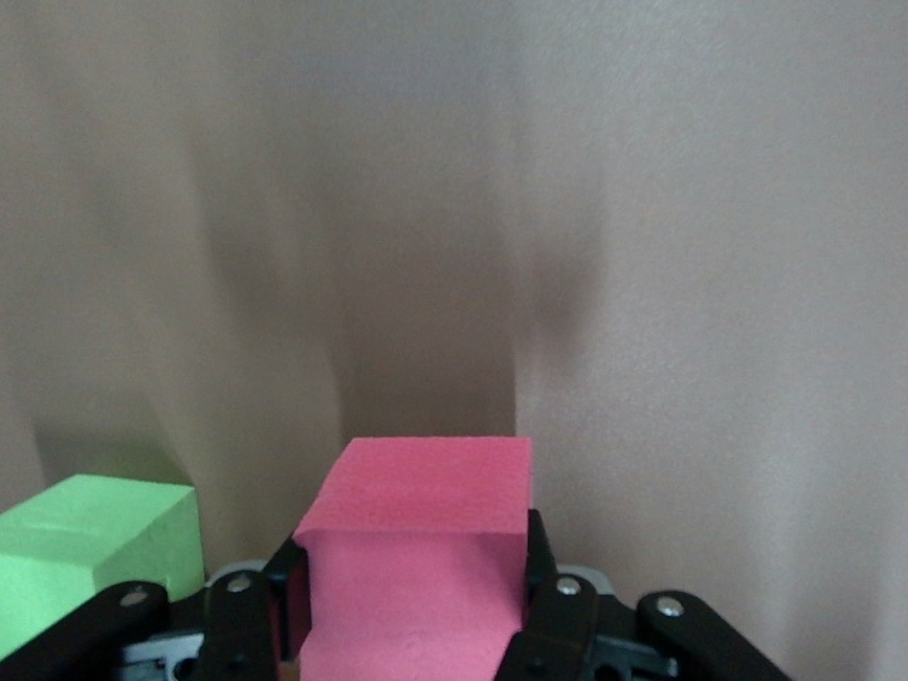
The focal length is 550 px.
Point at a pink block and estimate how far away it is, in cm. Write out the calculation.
Position in the image: (412, 532)
Edges: (309, 558), (524, 558)
Span in pixels = 524 - 309 = 215 px
Real span ≈ 5.1 cm
Depth = focal length · real span / span in pixels = 550 · 5.1 / 215 = 13.0 cm
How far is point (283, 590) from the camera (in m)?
0.12
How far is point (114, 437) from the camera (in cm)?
24.3
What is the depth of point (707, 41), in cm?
17.2
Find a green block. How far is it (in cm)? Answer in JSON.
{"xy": [92, 532], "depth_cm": 20.8}
